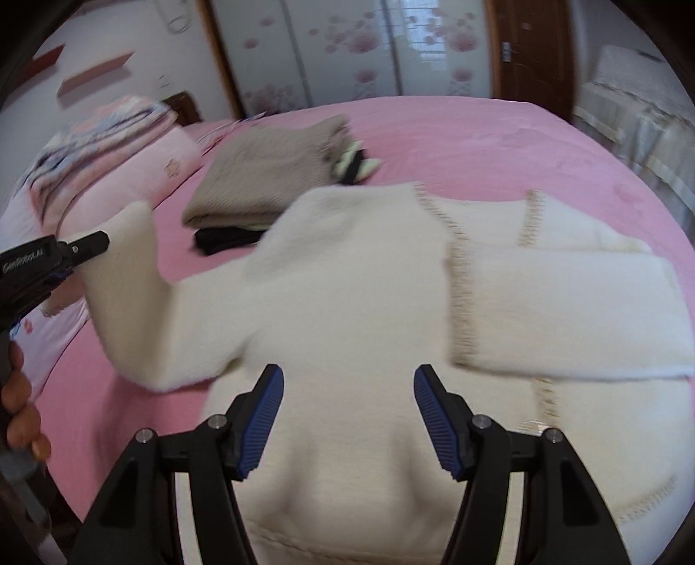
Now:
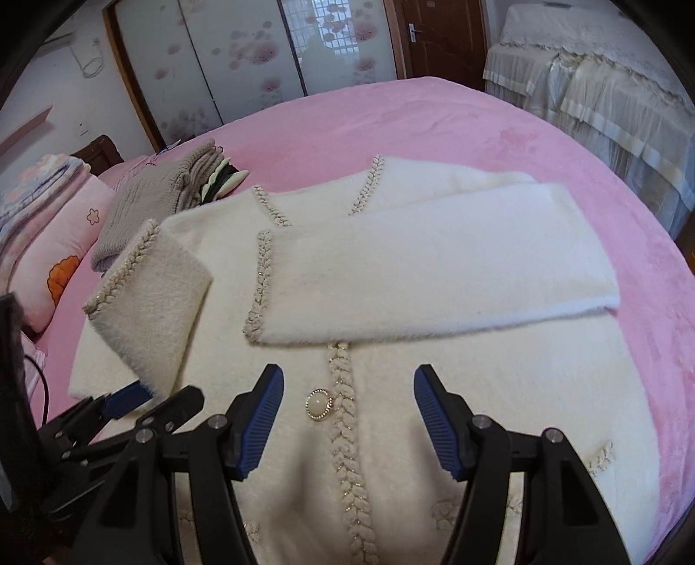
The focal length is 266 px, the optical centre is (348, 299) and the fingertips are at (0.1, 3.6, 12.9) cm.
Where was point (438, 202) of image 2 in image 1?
[591, 255]
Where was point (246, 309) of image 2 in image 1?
[440, 323]
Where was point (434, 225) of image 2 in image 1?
[593, 277]
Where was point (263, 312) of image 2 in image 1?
[475, 334]
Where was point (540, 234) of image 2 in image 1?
[658, 305]
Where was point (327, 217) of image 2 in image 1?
[502, 242]
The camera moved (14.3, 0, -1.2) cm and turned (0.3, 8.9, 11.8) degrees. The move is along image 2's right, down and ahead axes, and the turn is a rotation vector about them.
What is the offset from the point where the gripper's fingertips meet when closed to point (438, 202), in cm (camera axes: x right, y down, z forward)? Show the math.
Same point in image 1: (591, 255)
Lens distortion: too large to triangulate
Depth by eye ≈ 27.4 cm
Right of the camera ≈ 10.2 cm
Down from the camera ≈ -10.9 cm
Offset = (right, down, depth) − fingertips = (10.2, -10.9, 27.4) − (0.1, 3.6, 12.9) = (10.1, -14.5, 14.5) cm
Between the fingers? no
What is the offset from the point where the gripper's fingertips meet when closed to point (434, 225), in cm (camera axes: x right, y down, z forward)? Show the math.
Same point in image 1: (593, 277)
Lens distortion: too large to triangulate
Depth by eye ≈ 25.4 cm
Right of the camera ≈ 8.8 cm
Down from the camera ≈ -7.5 cm
Offset = (right, down, depth) − fingertips = (8.8, -7.5, 25.4) − (0.1, 3.6, 12.9) = (8.7, -11.1, 12.5) cm
Between the fingers? no
